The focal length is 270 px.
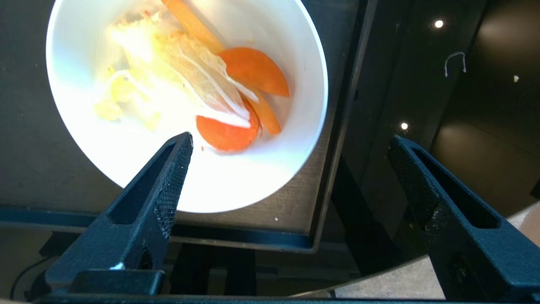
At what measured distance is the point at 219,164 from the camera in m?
0.164

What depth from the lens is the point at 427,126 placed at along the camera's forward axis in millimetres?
170

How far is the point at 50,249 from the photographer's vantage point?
20.6cm

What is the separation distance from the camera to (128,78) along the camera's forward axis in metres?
0.146

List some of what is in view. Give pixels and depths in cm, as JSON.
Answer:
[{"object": "scraps", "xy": [240, 84], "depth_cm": 14.9}]

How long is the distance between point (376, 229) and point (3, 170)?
0.257 m

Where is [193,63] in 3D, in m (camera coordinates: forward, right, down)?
(0.144, -0.042, -0.048)

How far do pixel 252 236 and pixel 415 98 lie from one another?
141 millimetres

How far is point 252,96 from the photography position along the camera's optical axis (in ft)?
0.499

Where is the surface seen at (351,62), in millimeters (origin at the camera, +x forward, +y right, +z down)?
(148, 44, -50)

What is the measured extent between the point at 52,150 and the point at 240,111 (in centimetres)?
12.2

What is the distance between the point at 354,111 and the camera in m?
0.164

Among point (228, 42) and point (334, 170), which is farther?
point (334, 170)

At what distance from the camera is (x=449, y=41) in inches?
5.89

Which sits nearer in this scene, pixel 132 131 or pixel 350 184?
pixel 132 131

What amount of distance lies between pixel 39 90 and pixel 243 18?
0.123 metres

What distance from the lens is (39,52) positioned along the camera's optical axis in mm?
144
